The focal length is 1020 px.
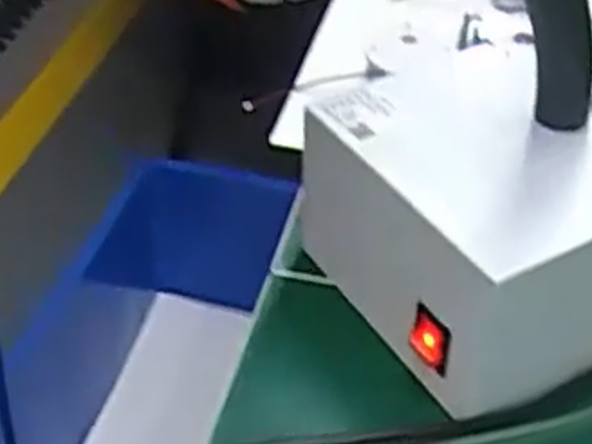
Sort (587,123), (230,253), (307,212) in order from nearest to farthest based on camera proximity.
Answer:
1. (587,123)
2. (307,212)
3. (230,253)

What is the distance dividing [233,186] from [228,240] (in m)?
0.097

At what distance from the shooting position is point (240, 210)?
137.3 cm

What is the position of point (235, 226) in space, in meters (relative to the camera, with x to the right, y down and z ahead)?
(-0.082, 0.005, 1.393)

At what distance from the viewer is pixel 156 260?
143.1cm

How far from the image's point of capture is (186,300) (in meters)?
1.478

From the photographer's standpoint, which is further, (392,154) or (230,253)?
(230,253)

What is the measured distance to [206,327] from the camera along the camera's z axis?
148.5cm

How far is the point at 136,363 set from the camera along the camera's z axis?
57.53 inches

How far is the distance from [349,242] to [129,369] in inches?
37.76

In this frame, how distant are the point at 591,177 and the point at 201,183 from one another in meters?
0.869

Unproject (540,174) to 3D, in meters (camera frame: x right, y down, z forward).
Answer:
(0.125, -0.025, 0.523)

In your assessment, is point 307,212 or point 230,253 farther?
point 230,253

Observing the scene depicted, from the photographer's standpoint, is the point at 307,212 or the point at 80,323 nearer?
the point at 307,212

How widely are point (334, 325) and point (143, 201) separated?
843mm

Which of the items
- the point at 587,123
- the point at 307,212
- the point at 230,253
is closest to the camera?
the point at 587,123

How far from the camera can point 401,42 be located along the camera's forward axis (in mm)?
712

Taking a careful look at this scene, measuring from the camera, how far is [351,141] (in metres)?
0.526

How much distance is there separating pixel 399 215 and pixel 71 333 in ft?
3.365

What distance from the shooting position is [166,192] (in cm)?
134.6

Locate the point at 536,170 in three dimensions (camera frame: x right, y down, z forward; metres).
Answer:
(0.124, -0.027, 0.524)

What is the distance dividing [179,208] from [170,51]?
0.235 m

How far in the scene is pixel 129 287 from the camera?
145.6cm
